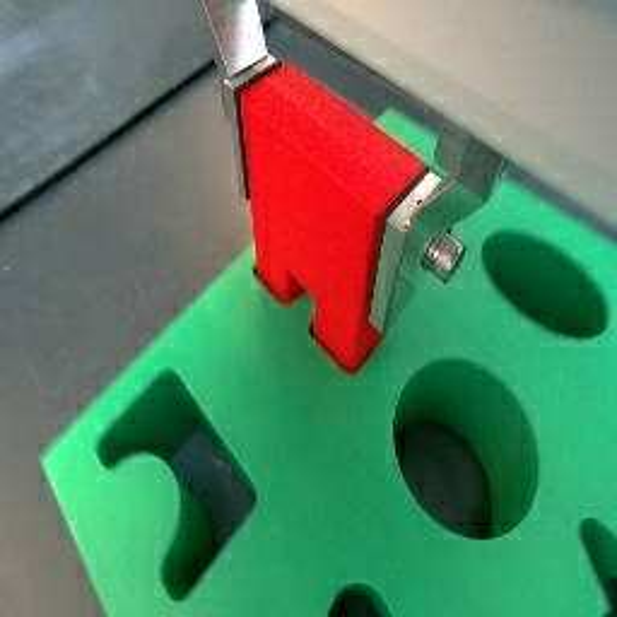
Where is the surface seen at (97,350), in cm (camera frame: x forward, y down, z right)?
(23.0, 2.0, -12.6)

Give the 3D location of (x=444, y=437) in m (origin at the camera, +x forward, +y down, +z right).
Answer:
(0.190, 0.049, 0.072)

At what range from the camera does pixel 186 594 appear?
0.455 feet

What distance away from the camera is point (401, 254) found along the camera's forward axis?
109 millimetres

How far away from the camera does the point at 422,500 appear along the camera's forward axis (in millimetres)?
178

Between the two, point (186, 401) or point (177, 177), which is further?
point (177, 177)

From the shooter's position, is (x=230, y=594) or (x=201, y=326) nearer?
(x=230, y=594)

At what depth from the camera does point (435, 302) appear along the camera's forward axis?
0.17 meters

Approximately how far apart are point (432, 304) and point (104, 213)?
24.3 cm

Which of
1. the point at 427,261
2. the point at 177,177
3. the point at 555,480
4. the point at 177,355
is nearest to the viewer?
the point at 427,261

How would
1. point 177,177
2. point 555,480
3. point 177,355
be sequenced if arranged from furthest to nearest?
1. point 177,177
2. point 177,355
3. point 555,480

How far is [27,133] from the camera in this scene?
0.29 m

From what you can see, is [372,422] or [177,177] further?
[177,177]

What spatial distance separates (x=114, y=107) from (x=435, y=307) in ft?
0.97

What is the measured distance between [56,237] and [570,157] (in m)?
0.31

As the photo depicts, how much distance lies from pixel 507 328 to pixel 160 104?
316 millimetres

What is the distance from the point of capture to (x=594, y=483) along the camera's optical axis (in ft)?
0.43

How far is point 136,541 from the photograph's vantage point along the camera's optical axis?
13.4 cm

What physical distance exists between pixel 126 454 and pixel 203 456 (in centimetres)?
4.0

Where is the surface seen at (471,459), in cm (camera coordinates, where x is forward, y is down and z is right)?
(18.4, 5.6, 8.4)

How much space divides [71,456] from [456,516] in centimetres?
16.9

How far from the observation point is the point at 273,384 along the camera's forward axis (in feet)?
0.52

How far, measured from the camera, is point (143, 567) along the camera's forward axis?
130 mm
